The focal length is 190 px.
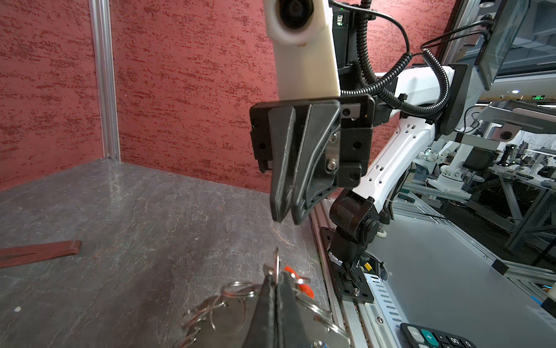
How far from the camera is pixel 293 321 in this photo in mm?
66

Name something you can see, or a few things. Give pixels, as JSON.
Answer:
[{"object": "calculator", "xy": [435, 337]}, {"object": "green lit sign", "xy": [539, 97]}]

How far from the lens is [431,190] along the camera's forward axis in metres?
1.066

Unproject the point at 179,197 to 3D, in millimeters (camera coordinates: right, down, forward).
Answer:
(-266, 63, 543)

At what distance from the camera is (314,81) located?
153 millimetres

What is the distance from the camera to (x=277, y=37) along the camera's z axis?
118mm

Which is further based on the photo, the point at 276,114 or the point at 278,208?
the point at 276,114

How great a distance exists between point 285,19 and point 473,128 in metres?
0.870

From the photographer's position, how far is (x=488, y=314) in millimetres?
392

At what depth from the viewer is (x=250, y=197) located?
2.034 feet

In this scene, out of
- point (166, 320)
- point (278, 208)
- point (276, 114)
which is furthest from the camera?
point (166, 320)

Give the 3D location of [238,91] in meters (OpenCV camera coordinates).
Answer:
(-0.122, -0.249, 0.642)

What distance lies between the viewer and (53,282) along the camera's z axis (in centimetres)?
28.2

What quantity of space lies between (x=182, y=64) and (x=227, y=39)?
6.37 inches

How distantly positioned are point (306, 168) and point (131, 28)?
785 mm

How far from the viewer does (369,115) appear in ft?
0.491

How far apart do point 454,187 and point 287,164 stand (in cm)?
135.3

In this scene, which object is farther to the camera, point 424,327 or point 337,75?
point 424,327
